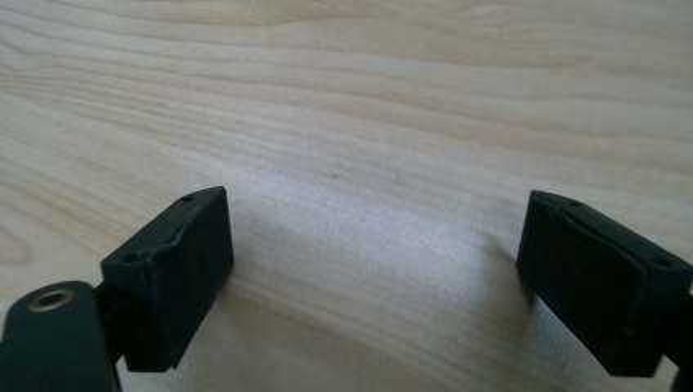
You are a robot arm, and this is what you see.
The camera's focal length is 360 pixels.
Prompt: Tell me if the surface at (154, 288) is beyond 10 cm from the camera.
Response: No.

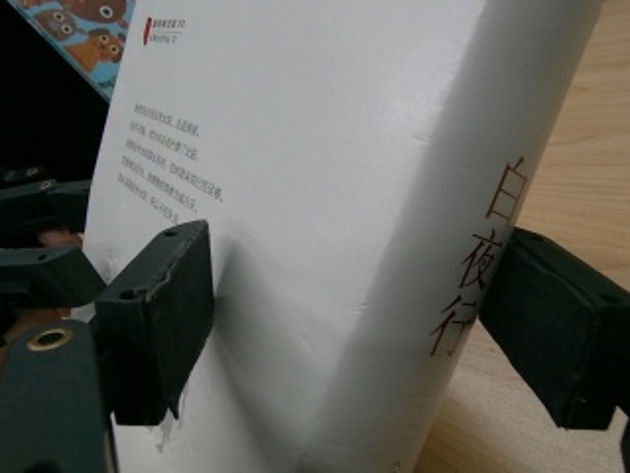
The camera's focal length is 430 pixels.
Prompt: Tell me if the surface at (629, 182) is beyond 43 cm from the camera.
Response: No.

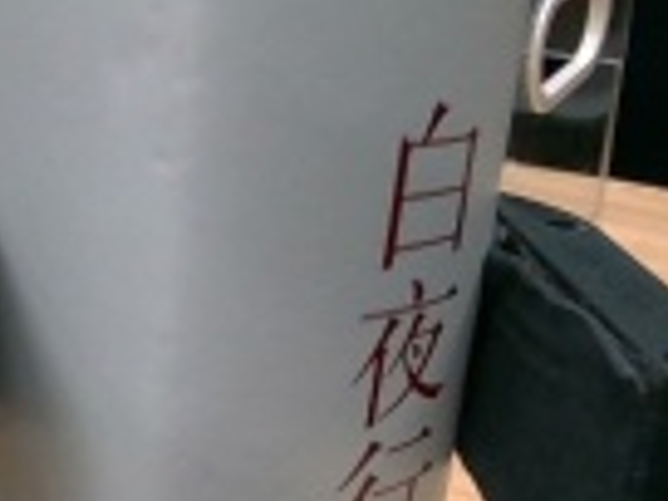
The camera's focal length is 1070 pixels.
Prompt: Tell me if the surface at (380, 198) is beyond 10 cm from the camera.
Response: No.

